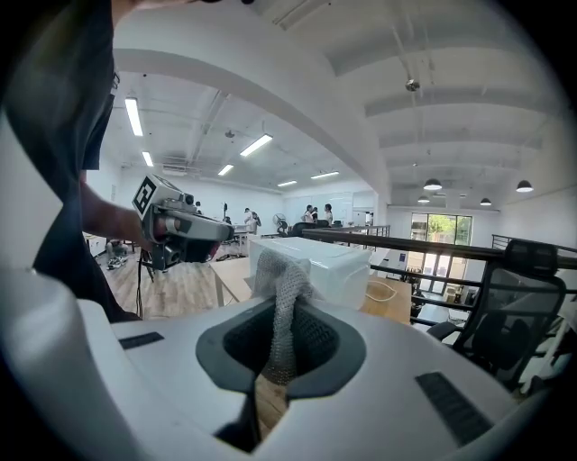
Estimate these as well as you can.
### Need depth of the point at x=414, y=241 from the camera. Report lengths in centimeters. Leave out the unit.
74.4

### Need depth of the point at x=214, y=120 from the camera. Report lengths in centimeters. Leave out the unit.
242.0

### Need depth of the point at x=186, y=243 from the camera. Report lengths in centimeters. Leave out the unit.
21.4

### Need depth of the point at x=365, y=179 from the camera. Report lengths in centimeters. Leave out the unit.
313.5

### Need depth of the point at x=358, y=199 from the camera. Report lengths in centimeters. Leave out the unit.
512.7

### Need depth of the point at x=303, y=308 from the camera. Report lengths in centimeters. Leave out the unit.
8.3

